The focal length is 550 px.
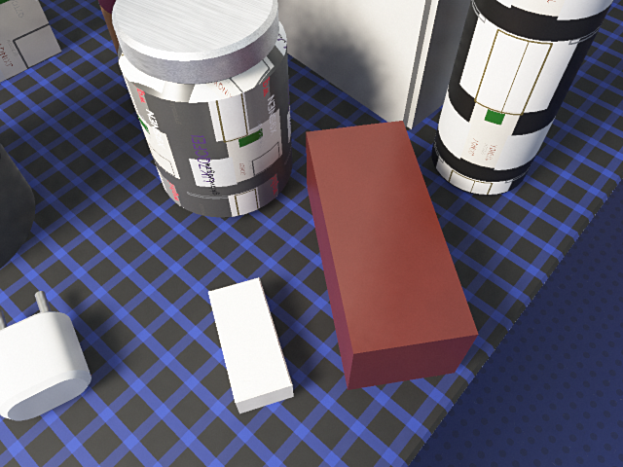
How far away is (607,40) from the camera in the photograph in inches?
14.62

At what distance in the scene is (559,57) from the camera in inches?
8.64

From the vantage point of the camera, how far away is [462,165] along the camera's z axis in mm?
282

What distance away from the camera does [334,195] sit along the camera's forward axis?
245 millimetres

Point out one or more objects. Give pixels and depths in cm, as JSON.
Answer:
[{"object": "jar", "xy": [210, 98], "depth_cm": 21.8}, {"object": "block", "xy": [384, 258], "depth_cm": 22.7}]

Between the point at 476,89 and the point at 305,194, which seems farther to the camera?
the point at 305,194

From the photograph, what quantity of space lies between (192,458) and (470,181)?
188 mm

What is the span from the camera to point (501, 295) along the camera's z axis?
26.5 centimetres

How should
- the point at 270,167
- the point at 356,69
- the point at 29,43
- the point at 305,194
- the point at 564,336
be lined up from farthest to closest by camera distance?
the point at 564,336 → the point at 29,43 → the point at 356,69 → the point at 305,194 → the point at 270,167

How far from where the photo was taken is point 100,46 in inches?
14.55

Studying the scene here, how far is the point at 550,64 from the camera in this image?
0.222 m

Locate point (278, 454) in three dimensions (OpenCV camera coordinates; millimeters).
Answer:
(-13, 91, 225)

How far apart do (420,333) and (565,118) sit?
0.646ft

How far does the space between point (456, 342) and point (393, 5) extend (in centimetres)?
16.6

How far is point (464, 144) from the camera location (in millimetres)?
271

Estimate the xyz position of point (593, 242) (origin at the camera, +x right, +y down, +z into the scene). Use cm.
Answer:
(59.7, 2.0, 116.5)
